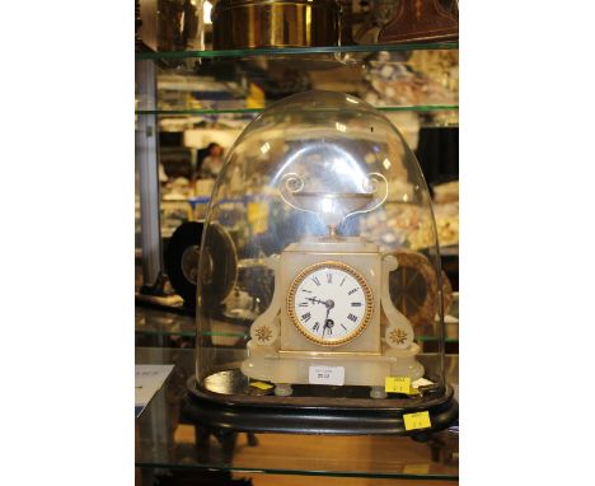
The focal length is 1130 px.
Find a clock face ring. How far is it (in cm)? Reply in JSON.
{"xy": [329, 303], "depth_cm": 131.5}
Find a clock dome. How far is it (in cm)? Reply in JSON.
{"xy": [307, 260], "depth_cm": 132.1}
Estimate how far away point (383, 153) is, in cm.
140.3
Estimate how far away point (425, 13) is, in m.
1.410
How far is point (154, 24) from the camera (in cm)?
153.2
